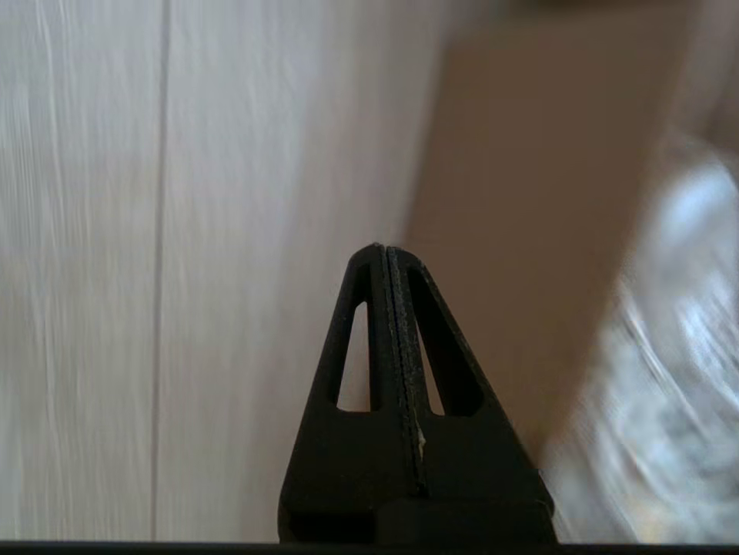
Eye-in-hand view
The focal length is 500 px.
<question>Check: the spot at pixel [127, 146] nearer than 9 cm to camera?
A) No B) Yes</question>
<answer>A</answer>
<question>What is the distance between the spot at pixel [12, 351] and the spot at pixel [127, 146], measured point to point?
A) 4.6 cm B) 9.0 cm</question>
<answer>B</answer>
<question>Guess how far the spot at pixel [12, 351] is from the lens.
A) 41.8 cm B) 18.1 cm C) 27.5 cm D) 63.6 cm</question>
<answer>B</answer>
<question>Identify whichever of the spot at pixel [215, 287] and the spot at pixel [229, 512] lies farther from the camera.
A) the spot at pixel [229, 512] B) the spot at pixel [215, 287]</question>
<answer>A</answer>
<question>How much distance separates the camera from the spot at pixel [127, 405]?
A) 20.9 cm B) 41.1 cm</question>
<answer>A</answer>
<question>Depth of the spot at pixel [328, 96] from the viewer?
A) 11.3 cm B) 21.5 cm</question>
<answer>B</answer>
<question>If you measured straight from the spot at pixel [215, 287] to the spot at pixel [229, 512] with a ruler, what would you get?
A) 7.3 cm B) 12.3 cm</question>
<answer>B</answer>
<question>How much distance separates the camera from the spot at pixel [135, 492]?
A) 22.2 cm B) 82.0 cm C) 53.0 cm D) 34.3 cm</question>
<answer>A</answer>
